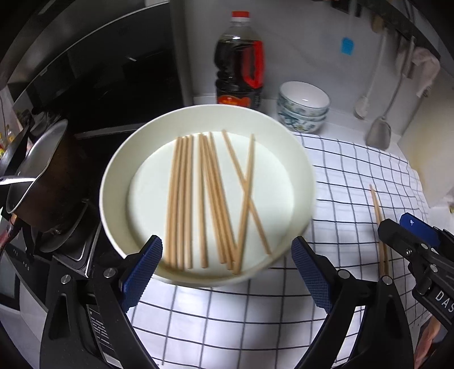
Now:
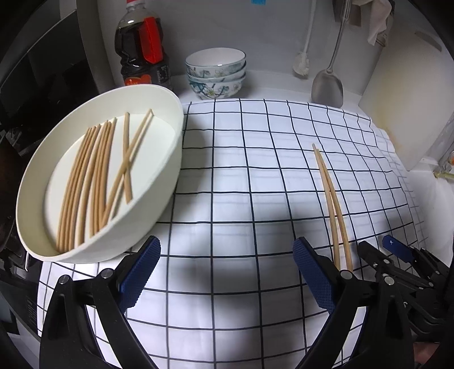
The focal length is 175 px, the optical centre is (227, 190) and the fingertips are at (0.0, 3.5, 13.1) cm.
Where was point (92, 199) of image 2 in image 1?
[213, 217]
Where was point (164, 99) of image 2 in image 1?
[273, 130]
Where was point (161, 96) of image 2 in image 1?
[271, 126]
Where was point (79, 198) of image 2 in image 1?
[191, 213]
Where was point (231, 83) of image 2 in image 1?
[317, 122]
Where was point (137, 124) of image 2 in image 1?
[244, 146]
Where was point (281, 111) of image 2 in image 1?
[350, 153]
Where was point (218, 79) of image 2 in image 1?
[309, 118]
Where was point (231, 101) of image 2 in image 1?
[314, 137]
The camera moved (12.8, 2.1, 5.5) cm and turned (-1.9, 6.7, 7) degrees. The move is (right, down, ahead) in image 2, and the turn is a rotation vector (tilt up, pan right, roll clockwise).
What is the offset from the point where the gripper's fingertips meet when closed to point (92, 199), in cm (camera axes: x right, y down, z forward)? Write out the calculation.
In image 1: (213, 217)
Lens distortion: too large to triangulate
Depth ≈ 17.3 cm
Right of the camera ≈ -17.1 cm
Down from the camera ≈ 1.2 cm
From the fingertips = (right, down, depth) − fingertips = (-17.1, 1.2, 17.3) − (0.0, 3.5, 13.1) = (-17.1, -2.3, 4.2) cm
Would closing now pinch that exact spot? no
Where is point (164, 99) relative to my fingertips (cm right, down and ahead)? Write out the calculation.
In image 1: (273, 130)
Lens distortion: too large to triangulate
Depth ≈ 21.7 cm
Right of the camera ≈ -9.1 cm
Down from the camera ≈ -13.1 cm
From the fingertips = (right, down, depth) − fingertips = (-9.1, -13.1, 21.7) − (0.0, 3.5, 13.1) = (-9.1, -16.6, 8.6) cm
Would closing now pinch that exact spot? no
